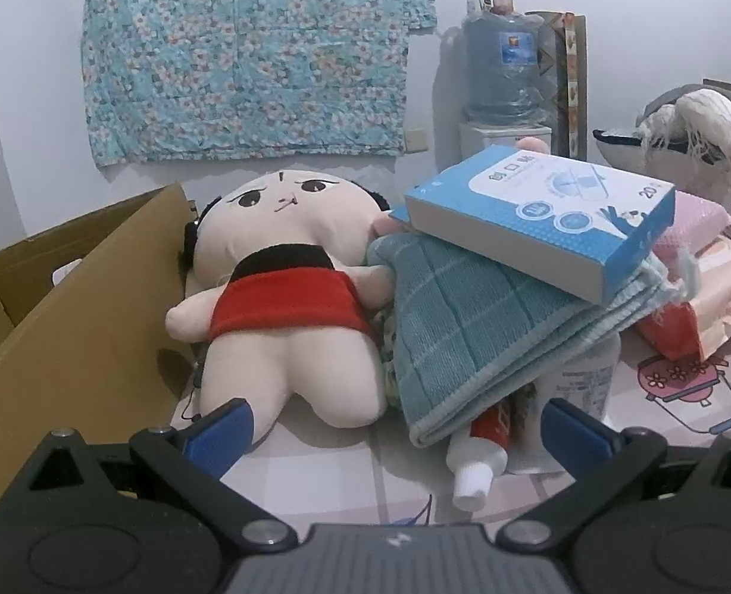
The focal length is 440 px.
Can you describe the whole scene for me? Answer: A gripper with blue pads faces a cluttered surface in a room with pale walls. A pale stuffed doll sits beside an open brown box, and next to it a folded cloth with a blue and white box on top rests over a tube and other items. A water dispenser and a hanging cloth are in the background.
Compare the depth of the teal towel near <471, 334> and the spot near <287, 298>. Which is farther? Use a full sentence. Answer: Comparing the teal towel near <471, 334> with the spot near <287, 298>, the object at greater depth is the spot near <287, 298>.
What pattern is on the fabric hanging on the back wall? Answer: It has a small floral print on a blue-green background.
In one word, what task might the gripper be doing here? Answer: Tidying
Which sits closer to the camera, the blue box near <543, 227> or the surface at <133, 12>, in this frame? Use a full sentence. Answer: The nearer to the camera, of the blue box near <543, 227> and the surface at <133, 12>, is the blue box near <543, 227>.
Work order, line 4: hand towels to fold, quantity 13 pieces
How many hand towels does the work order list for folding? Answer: 13 pieces
